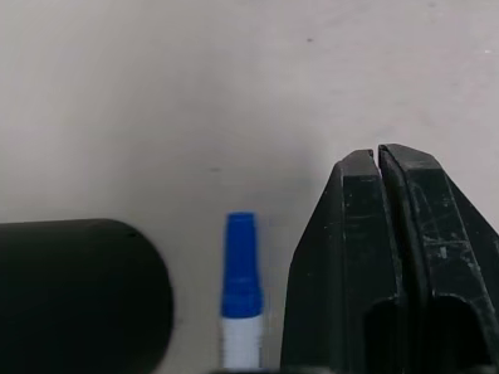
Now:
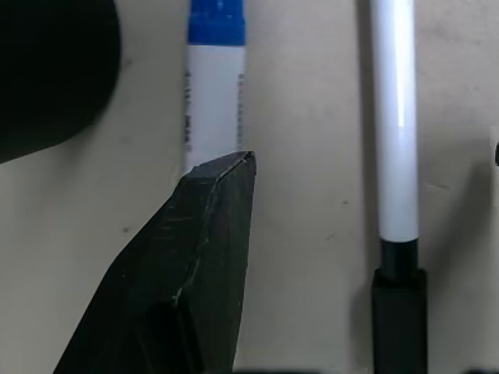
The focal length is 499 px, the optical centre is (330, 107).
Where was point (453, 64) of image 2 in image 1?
hidden
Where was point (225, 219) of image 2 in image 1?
on the gripper
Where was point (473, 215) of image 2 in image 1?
out of view
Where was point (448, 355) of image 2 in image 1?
out of view
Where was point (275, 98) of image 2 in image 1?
hidden
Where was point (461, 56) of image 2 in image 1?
hidden
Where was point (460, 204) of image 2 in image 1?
out of view
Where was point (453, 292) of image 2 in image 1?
out of view
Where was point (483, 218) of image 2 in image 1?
out of view
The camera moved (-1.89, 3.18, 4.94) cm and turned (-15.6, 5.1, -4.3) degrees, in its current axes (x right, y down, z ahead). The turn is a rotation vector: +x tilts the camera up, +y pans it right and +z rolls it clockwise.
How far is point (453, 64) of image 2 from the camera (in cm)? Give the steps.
Same point in image 1: hidden, so can't triangulate
Depth ≈ 10.9 cm
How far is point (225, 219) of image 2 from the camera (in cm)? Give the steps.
Same point in image 1: it moves with the camera, so can't triangulate
Depth ≈ 8.5 cm
